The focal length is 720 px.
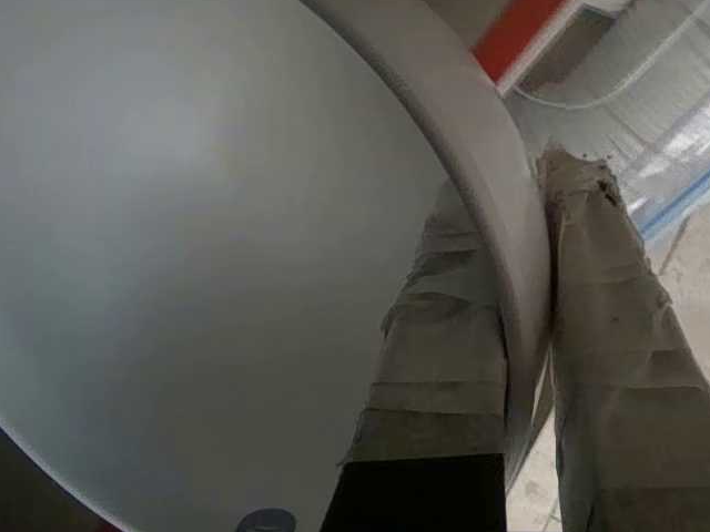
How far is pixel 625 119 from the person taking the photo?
0.34 meters

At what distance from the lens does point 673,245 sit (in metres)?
0.65

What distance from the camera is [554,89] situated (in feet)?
1.17

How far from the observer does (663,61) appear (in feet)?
1.07

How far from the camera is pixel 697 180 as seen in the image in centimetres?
32.4

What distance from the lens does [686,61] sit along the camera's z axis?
0.32 metres

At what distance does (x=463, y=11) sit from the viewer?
16.0 centimetres

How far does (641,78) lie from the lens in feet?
1.09
